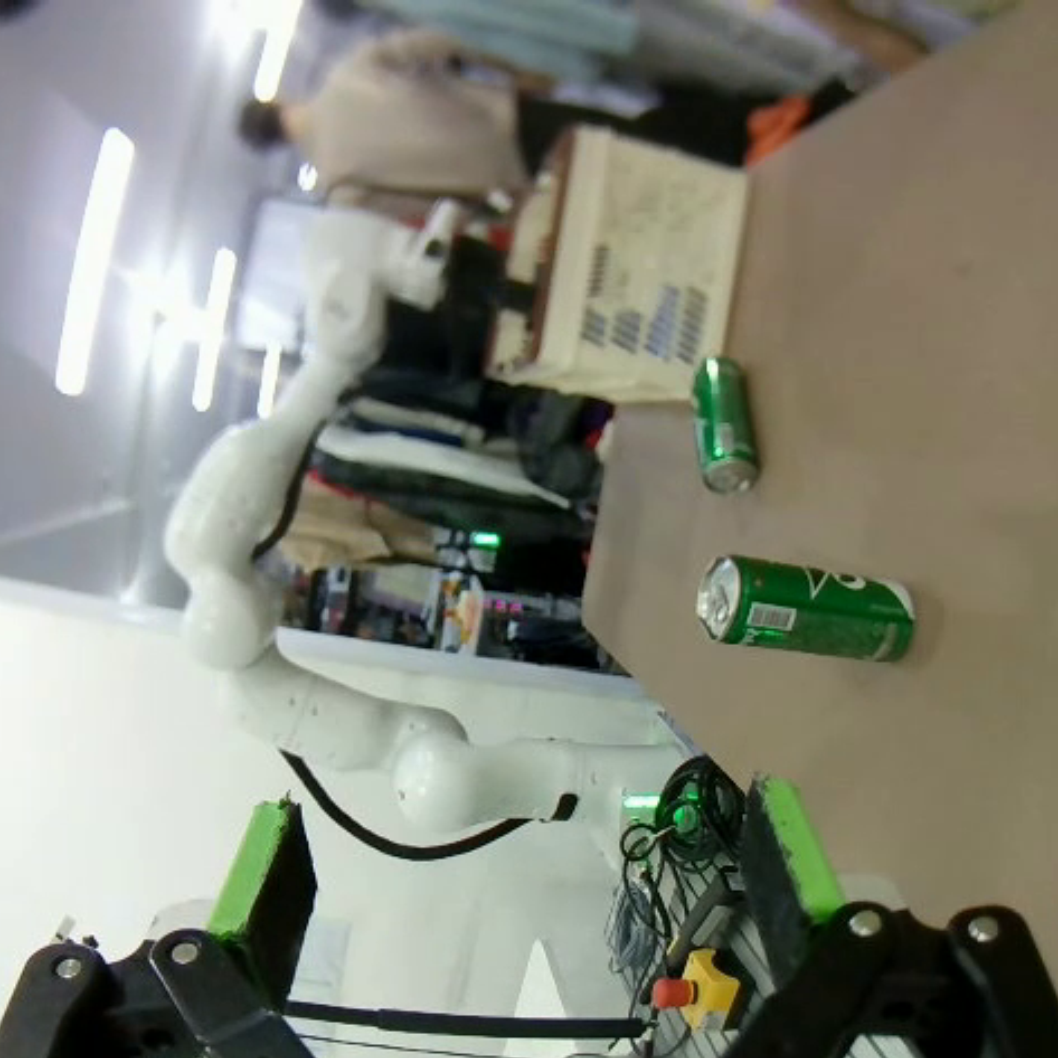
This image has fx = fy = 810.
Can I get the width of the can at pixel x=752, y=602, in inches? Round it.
Around 2 in across.
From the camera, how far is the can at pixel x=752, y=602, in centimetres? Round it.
Close to 43 cm.
